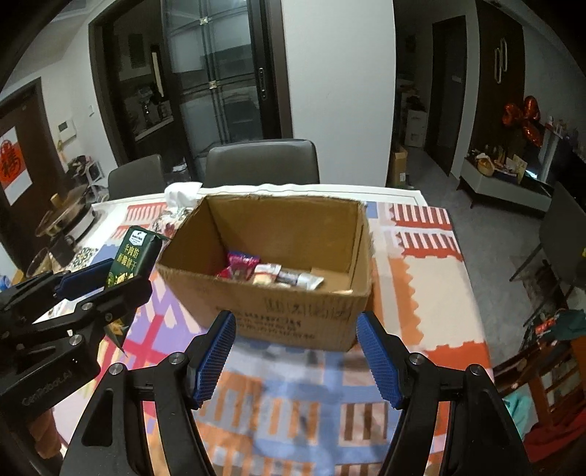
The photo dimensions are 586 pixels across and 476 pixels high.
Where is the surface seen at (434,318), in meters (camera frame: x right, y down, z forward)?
(0.224, 0.107, 0.305)

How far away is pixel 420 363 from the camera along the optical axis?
70 millimetres

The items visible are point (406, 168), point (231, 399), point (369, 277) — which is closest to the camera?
point (369, 277)

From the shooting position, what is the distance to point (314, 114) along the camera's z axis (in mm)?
1121

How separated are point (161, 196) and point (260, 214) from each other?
0.58 metres

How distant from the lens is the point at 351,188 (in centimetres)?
59.1

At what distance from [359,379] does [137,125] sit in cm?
318.5

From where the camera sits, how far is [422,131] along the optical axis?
263.9 centimetres

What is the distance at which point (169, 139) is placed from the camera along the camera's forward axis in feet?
6.66

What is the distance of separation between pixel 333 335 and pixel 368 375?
0.09m

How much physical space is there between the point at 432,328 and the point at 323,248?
0.22 meters

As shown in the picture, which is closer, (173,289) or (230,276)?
(173,289)

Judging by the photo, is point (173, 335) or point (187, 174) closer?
point (173, 335)

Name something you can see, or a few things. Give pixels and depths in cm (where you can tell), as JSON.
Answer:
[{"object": "box", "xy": [278, 315], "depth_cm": 22.8}, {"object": "pot", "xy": [70, 216]}]

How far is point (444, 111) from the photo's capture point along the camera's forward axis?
6.681ft

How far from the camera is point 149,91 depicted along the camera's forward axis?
1938 millimetres

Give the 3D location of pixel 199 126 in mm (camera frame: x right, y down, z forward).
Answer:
(-690, -895, 1322)

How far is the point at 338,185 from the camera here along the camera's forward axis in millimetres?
601
